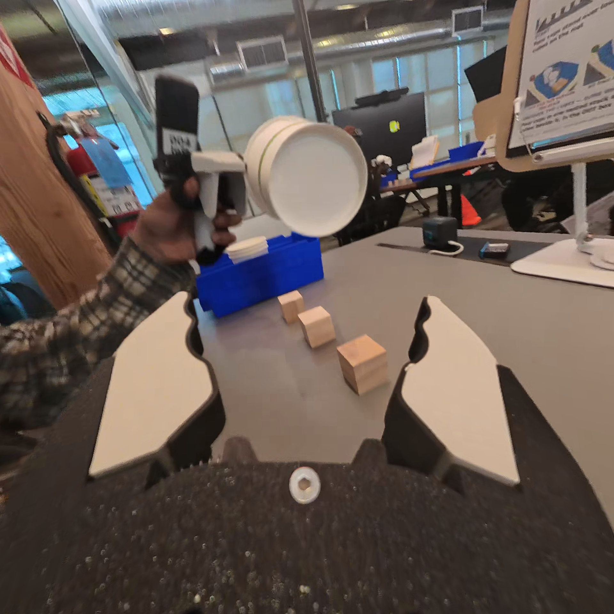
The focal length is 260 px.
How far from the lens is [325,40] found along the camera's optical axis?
3.88 meters

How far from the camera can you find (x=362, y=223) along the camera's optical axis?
259.9 cm

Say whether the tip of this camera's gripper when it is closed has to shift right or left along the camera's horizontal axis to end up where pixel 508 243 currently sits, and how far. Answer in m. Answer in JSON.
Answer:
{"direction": "right", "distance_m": 0.406}

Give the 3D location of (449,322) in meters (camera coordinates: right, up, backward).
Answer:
(0.056, -0.006, -0.101)

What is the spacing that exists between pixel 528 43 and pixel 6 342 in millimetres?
772

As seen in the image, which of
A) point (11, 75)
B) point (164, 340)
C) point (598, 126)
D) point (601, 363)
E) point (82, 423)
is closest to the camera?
point (82, 423)

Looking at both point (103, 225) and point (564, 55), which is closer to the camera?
point (564, 55)

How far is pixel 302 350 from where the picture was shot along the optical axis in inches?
14.45

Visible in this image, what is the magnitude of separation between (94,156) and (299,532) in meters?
0.86

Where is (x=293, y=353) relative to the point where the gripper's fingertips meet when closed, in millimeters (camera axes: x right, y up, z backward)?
(-19, -76, -223)

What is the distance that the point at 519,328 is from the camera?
29.1 cm

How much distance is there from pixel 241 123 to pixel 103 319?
545.1cm

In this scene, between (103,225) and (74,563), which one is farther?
(103,225)

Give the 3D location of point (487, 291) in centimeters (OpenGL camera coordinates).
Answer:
(26.6, 2.3, -37.9)

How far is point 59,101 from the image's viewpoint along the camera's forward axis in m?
3.20

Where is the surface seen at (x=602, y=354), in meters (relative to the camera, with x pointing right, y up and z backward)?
(0.266, -0.043, -0.232)

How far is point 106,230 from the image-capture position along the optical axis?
66.9cm

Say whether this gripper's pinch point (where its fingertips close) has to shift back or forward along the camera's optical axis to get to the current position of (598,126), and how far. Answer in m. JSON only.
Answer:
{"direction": "forward", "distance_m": 0.154}

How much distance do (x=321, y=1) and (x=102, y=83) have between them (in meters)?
2.83

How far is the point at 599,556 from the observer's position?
4.4cm

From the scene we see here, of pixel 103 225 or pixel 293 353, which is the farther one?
pixel 103 225

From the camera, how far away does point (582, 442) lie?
0.17 metres

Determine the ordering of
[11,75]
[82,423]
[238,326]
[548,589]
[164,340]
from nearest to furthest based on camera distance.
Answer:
1. [548,589]
2. [82,423]
3. [164,340]
4. [238,326]
5. [11,75]

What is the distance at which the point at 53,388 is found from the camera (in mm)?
335

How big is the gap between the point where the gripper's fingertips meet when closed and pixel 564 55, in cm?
46.2

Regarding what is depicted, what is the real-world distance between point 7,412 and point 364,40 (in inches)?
229.88

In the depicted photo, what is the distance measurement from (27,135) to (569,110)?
3.159 feet
